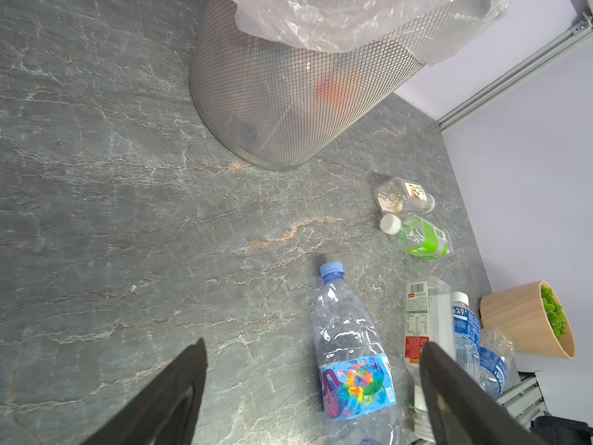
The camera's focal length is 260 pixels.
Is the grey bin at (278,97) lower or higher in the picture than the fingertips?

Higher.

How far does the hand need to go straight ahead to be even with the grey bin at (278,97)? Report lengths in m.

About 0.217 m.

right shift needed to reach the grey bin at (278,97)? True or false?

False

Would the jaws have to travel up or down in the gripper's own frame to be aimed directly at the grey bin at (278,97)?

Up.

